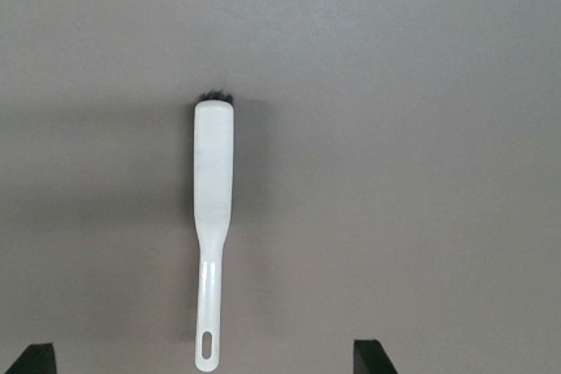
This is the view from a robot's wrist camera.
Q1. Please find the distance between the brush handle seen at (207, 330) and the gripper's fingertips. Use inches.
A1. about 16.5 inches

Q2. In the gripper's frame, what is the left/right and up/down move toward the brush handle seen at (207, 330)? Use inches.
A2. 0.8 inches to the left / 6.7 inches down

